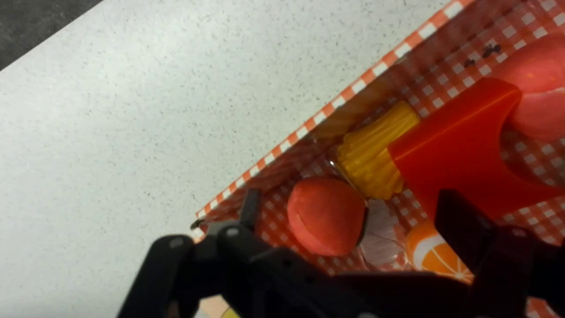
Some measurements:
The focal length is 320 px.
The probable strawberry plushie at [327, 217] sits 0.191 m from the camera.
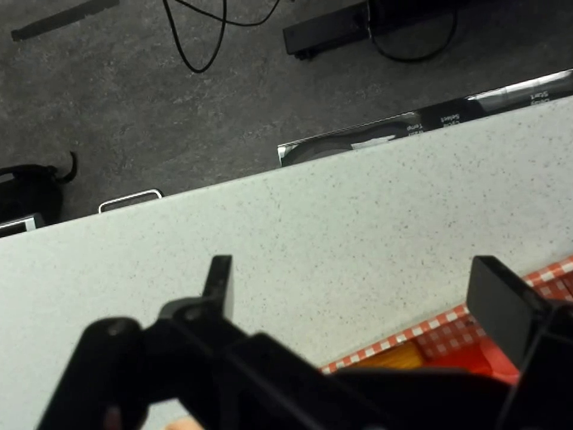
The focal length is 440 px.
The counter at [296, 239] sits 0.383 m from the camera.
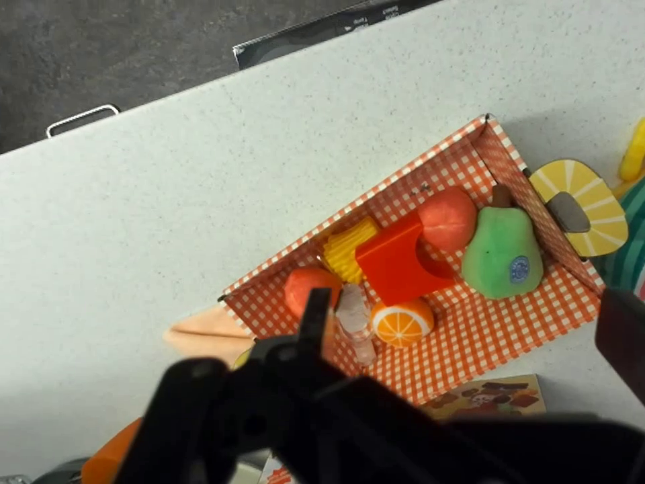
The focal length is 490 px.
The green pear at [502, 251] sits 0.386 m from the camera.
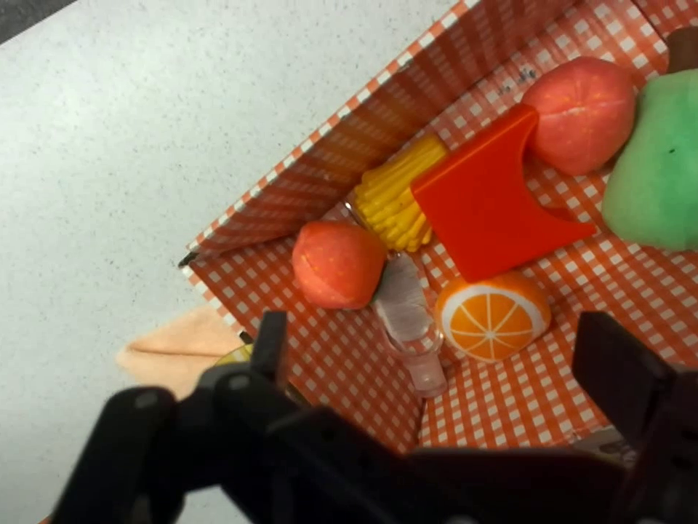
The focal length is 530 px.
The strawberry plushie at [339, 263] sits 0.271 m from the camera.
